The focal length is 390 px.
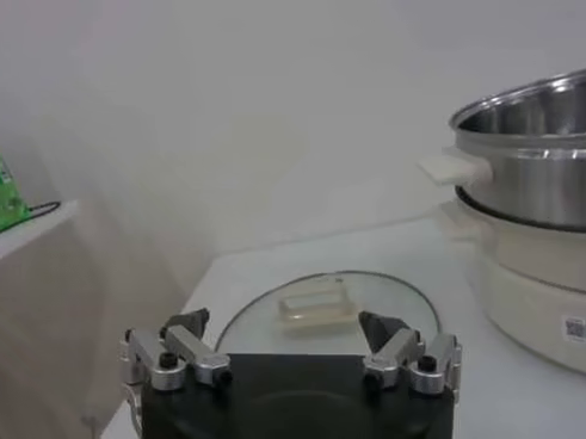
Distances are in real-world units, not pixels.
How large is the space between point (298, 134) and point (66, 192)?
52.6cm

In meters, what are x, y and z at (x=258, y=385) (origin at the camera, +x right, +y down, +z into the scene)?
(-0.013, 0.059, 0.139)

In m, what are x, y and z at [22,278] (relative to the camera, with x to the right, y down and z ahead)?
(-0.680, 0.148, 0.939)

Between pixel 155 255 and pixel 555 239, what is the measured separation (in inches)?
29.31

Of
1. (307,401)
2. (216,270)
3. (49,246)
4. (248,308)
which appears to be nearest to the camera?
(307,401)

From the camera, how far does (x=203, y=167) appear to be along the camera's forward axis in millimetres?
758

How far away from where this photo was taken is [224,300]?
0.65 m

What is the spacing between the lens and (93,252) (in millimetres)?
876

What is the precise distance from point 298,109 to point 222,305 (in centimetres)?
36.0

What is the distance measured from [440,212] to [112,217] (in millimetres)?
681

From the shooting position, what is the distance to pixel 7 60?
0.73 meters

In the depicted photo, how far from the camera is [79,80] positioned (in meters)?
0.72

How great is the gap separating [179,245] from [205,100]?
1.026ft

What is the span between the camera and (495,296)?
409 mm

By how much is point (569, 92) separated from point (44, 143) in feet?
2.93

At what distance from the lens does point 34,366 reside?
1062mm

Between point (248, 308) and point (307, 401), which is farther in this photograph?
point (248, 308)

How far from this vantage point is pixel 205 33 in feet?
2.17

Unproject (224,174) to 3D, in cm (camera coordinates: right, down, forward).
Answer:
(-13.3, -8.7, 75.8)

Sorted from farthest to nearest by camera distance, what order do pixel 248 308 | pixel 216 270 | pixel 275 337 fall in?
pixel 216 270, pixel 248 308, pixel 275 337

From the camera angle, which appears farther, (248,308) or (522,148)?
(248,308)

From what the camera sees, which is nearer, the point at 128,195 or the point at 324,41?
the point at 324,41

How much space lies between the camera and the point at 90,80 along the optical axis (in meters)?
0.72
